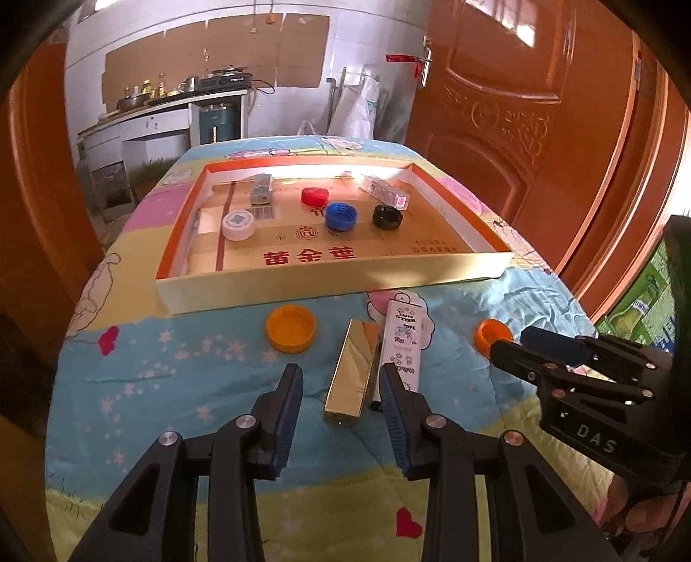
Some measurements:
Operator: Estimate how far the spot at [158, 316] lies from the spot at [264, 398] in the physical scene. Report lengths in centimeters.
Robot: 12.2 cm
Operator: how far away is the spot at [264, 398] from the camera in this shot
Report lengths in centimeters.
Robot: 9.2 cm
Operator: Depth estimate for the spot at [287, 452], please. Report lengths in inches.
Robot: 3.1 in
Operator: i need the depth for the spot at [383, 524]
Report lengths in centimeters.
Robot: 9.5 cm
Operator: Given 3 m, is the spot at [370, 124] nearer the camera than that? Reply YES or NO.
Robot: YES
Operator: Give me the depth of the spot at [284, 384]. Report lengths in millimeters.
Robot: 100 mm
